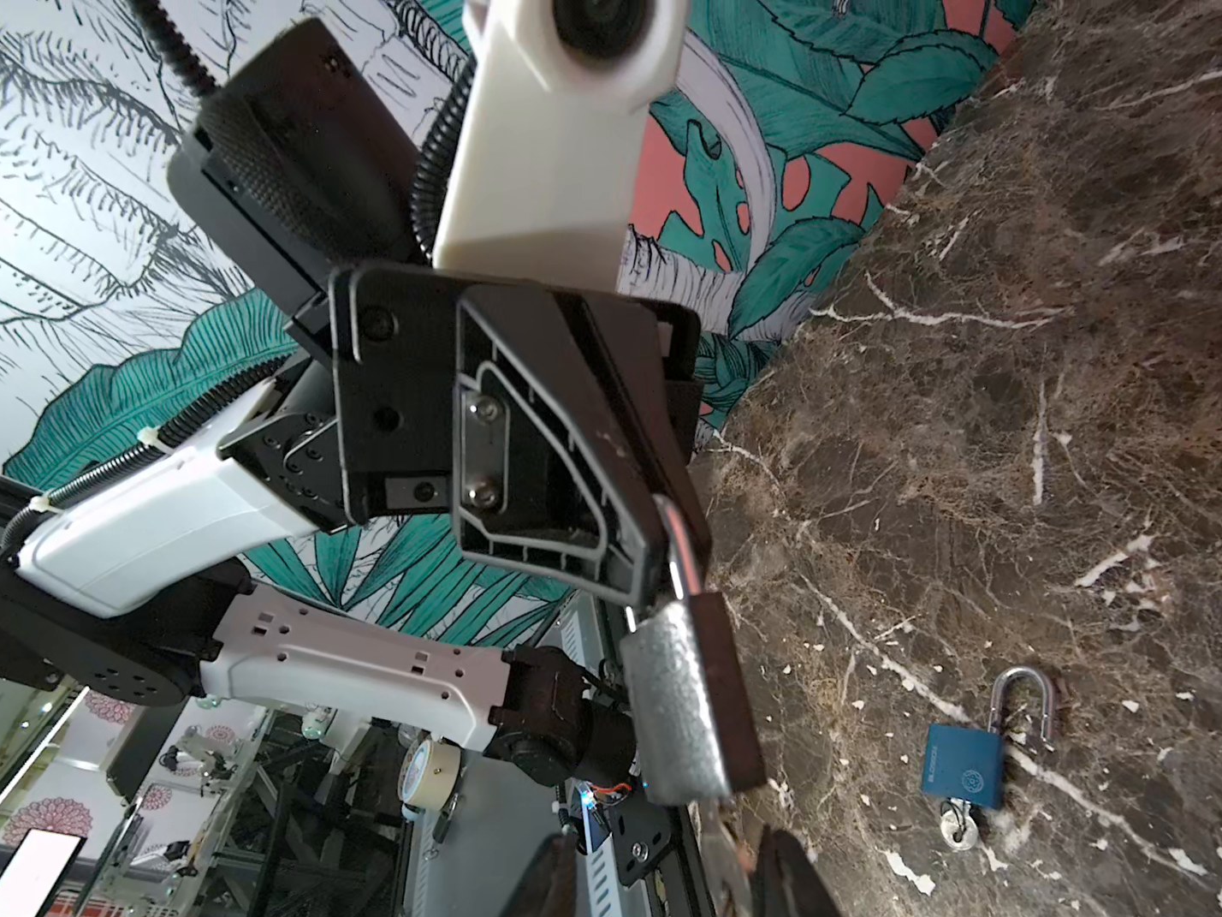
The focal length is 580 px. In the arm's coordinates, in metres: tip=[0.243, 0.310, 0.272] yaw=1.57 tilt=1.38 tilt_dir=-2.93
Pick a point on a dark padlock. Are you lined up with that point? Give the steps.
Dark padlock: at (686, 704)
Going straight down, the gripper lands: below the picture
Error right in the picture: about 0.020 m
Error up in the picture: about 0.014 m
Picture right, in the arm's axes = (cos(yaw), sin(yaw)) = (cos(1.57), sin(1.57)) = (0.001, 1.000)
Picture up, in the arm's axes = (-sin(yaw), cos(yaw)) = (-1.000, 0.001)
Move = error right * picture right + error up * picture up = 0.020 * (0.001, 1.000) + 0.014 * (-1.000, 0.001) = (-0.014, 0.020) m
New position = tip + move = (0.243, 0.310) + (-0.014, 0.020) = (0.229, 0.330) m
Distance to move = sqrt((-0.014)^2 + 0.020^2) = 0.024 m
Lined up (within 0.02 m)? 0.024 >= 0.02, so no
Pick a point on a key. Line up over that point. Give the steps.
Key: at (727, 866)
Going straight down, the gripper lands: below the picture
Error right in the picture: about -0.215 m
Error up in the picture: about 0.110 m
Picture right, in the arm's axes = (cos(yaw), sin(yaw)) = (cos(1.57), sin(1.57)) = (0.001, 1.000)
Picture up, in the arm's axes = (-sin(yaw), cos(yaw)) = (-1.000, 0.001)
Move = error right * picture right + error up * picture up = -0.215 * (0.001, 1.000) + 0.110 * (-1.000, 0.001) = (-0.110, -0.215) m
New position = tip + move = (0.243, 0.310) + (-0.110, -0.215) = (0.133, 0.095) m
Distance to move = sqrt((-0.110)^2 + (-0.215)^2) = 0.242 m
Lined up already (within 0.02 m)? 0.242 >= 0.02, so no
